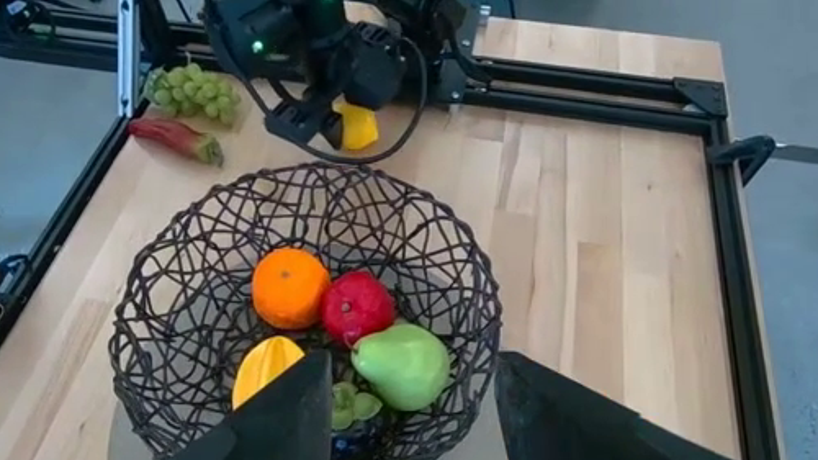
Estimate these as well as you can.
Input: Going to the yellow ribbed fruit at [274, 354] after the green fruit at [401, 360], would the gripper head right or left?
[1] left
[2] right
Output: 1
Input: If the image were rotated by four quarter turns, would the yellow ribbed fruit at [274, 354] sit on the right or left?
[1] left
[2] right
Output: 1
